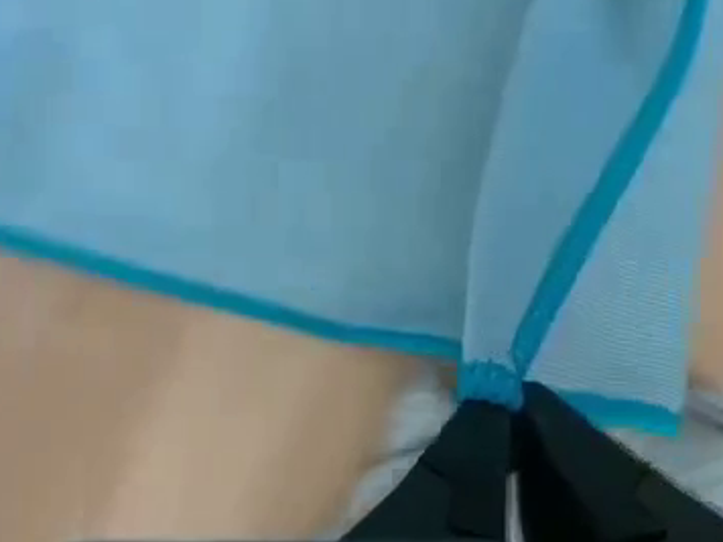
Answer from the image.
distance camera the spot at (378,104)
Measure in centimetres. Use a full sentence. In this image, the depth of the spot at (378,104) is roughly 19.0 centimetres.
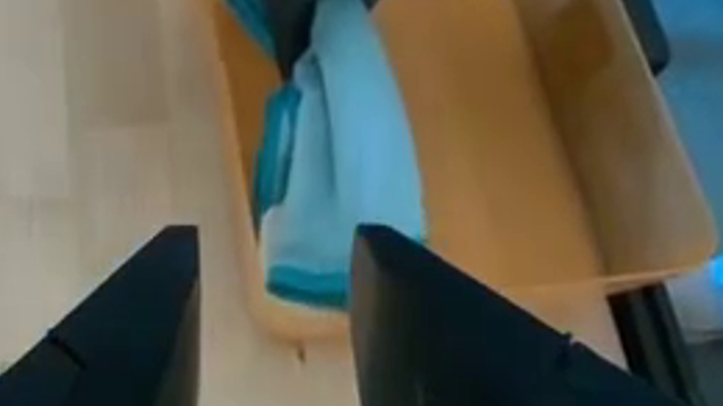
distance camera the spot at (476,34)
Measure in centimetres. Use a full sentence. In this image, the depth of the spot at (476,34) is roughly 48.9 centimetres.
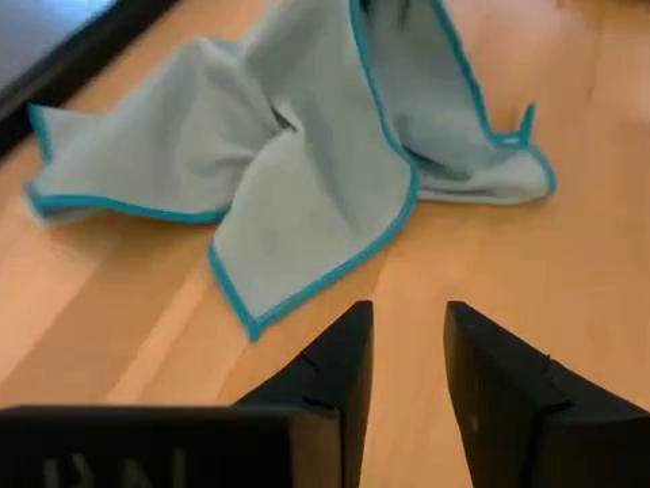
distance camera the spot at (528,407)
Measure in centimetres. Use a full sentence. In this image, the depth of the spot at (528,407) is roughly 5.8 centimetres.
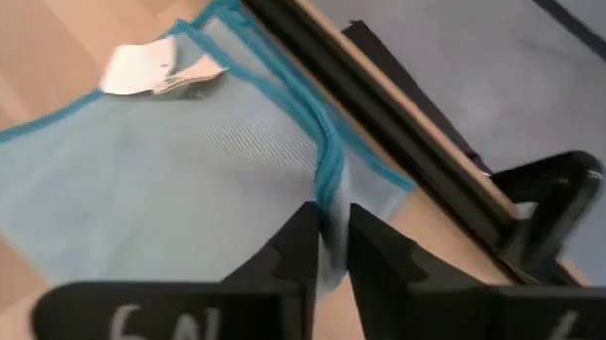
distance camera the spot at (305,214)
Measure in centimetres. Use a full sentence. In this image, the depth of the spot at (305,214) is roughly 9.6 centimetres.
